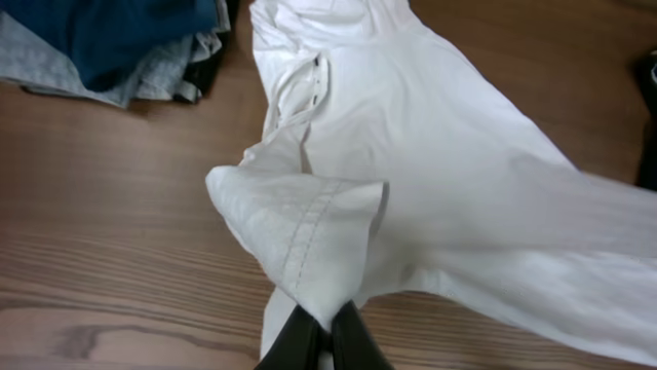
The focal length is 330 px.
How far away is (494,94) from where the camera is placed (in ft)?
1.64

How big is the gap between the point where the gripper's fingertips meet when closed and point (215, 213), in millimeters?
382

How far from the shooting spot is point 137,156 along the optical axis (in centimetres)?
43.4

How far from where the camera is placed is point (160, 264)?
0.43 metres

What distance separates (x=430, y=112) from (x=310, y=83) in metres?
0.18

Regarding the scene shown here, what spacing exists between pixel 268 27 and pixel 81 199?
1.092 ft

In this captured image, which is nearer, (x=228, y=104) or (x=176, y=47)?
(x=176, y=47)

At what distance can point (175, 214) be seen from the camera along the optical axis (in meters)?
0.44

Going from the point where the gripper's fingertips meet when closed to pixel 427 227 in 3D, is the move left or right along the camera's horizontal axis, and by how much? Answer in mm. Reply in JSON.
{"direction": "right", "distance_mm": 139}

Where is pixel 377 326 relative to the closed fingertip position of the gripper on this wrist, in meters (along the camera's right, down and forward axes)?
(0.069, 0.165, 0.376)

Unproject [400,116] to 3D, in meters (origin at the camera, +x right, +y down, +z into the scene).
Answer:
(0.105, -0.101, 0.486)

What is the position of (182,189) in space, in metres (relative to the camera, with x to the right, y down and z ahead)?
(-0.195, 0.005, 0.440)

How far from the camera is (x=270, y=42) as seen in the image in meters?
0.46

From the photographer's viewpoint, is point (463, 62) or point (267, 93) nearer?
point (267, 93)

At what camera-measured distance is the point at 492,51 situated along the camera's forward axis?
1.711 feet

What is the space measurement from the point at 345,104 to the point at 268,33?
0.14m

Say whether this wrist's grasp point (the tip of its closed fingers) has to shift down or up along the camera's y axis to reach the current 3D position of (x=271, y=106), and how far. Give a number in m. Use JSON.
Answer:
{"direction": "up", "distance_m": 0.142}

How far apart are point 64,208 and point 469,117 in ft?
1.86

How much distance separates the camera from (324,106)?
0.47 metres

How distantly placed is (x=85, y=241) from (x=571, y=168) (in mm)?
695

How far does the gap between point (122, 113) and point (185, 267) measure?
218mm

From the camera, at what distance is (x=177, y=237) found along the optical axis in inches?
17.18

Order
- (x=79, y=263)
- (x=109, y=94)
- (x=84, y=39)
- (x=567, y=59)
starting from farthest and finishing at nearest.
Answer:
(x=567, y=59) > (x=79, y=263) > (x=109, y=94) > (x=84, y=39)

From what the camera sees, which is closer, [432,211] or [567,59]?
[432,211]

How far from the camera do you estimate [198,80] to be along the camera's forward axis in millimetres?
429

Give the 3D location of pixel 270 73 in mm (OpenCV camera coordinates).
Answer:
(-81, -154, 457)

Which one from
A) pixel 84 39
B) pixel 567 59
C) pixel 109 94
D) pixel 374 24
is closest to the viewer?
pixel 84 39
